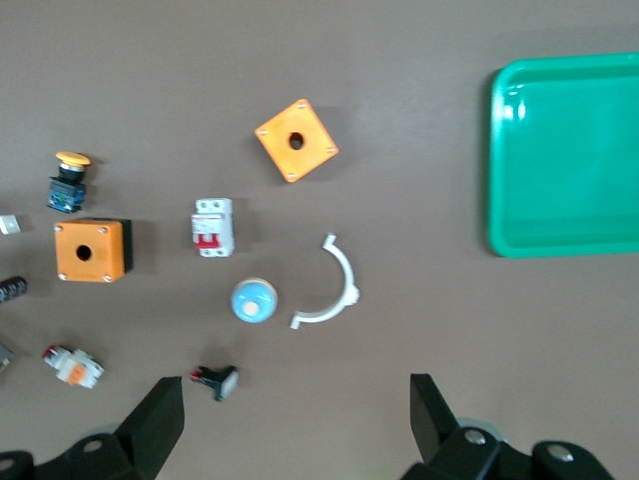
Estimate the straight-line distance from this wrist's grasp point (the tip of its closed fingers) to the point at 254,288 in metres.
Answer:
0.397

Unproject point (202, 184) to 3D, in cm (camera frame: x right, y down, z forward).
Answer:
(-17.1, -8.1, 55.1)

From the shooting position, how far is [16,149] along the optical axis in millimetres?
540

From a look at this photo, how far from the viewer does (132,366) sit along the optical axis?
60.4 centimetres

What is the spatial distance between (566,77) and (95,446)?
2.091 feet

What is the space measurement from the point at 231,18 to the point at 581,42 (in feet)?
1.548

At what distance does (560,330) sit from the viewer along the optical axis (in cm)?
59.6

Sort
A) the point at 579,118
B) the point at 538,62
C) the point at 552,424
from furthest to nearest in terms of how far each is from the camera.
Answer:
the point at 552,424 > the point at 579,118 > the point at 538,62

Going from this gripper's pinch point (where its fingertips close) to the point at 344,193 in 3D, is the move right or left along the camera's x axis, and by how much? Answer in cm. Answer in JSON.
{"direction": "right", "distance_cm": 4.4}

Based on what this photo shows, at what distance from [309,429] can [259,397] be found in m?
0.099

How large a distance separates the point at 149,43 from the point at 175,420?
52.9 cm

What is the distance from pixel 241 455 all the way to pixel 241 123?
52.8cm

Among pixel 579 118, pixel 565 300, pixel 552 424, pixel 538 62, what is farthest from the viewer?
pixel 552 424

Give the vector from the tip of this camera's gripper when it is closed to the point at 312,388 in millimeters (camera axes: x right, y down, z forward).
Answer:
(-5, 174, 450)

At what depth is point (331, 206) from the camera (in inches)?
21.96

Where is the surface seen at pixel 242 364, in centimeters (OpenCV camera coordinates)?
(-12.5, 19.3, 60.5)

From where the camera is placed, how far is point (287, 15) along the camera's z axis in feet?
1.668

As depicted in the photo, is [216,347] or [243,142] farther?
[216,347]

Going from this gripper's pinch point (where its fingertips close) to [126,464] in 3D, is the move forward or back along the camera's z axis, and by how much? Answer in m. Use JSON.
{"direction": "back", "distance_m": 0.071}

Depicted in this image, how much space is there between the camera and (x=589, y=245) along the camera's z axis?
1.785 feet

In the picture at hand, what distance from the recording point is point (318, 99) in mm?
529

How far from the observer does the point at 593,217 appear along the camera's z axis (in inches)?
22.10

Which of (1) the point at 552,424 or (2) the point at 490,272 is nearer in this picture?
(2) the point at 490,272

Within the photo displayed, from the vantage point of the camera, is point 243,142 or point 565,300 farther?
point 565,300

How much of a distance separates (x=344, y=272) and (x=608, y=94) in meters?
0.441

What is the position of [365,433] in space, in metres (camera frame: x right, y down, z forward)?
(0.072, 0.314, 0.630)

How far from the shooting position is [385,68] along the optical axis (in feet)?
1.713
